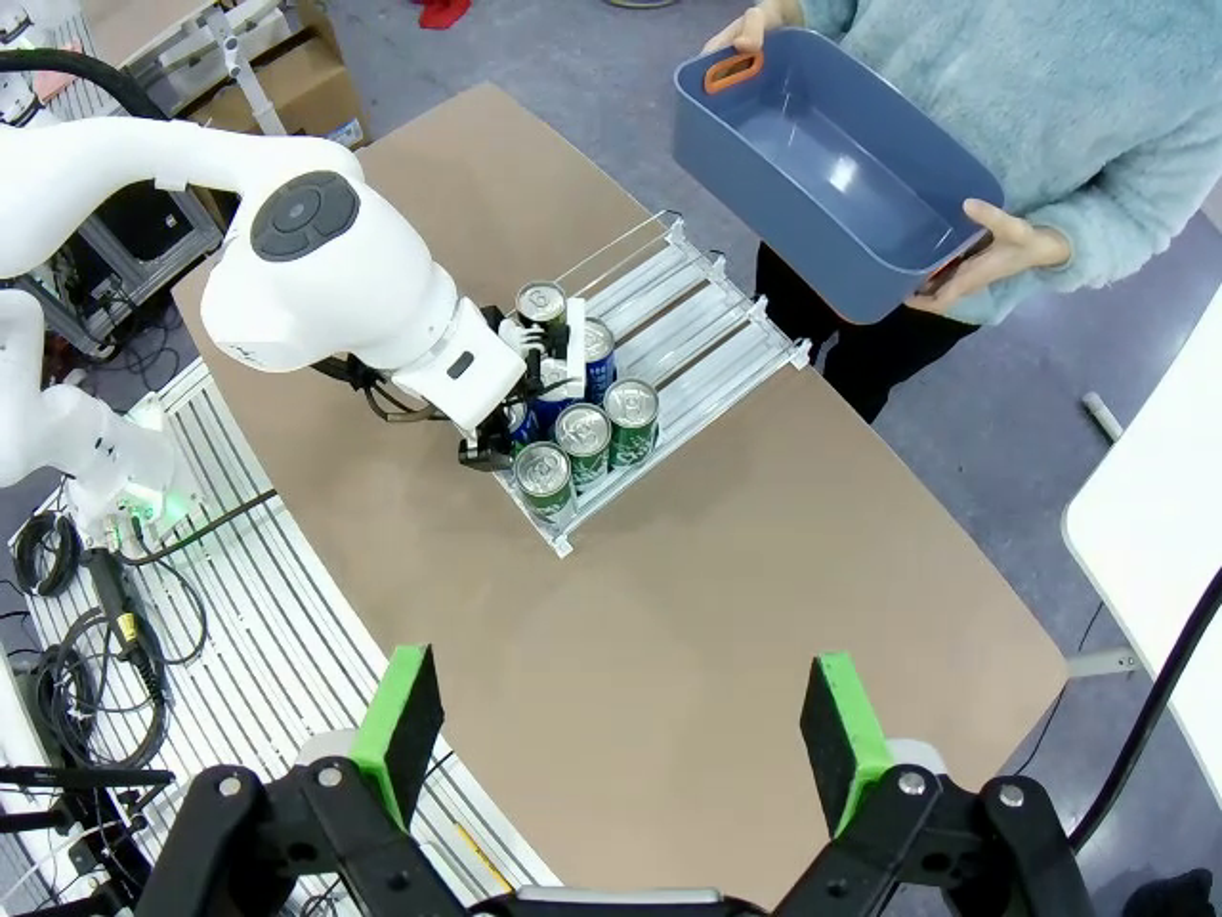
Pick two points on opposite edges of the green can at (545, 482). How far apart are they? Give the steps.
Physical size ≈ 5.0 cm
Opposite edges: (517, 487), (572, 479)
Size in pixels = √((572 − 517)² + (487 − 479)²) = 56 px
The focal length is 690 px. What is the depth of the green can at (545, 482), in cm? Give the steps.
Depth = focal length × physical size ÷ size in pixels = 690 × 5.0 ÷ 56 = 61.6 cm
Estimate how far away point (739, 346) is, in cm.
80.5
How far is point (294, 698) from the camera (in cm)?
81.1
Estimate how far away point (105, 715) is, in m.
0.784
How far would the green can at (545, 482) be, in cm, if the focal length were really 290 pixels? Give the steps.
Depth = focal length × physical size ÷ size in pixels = 290 × 5.0 ÷ 56 = 25.9 cm
